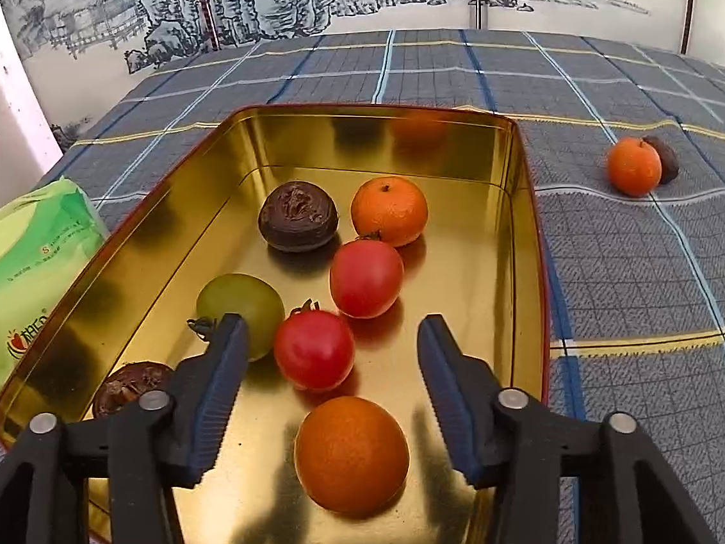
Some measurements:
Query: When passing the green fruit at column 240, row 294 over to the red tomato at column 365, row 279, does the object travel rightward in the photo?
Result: yes
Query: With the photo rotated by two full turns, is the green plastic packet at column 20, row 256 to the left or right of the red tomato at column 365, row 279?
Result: left
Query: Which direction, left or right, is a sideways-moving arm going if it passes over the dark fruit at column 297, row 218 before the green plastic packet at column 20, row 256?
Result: left
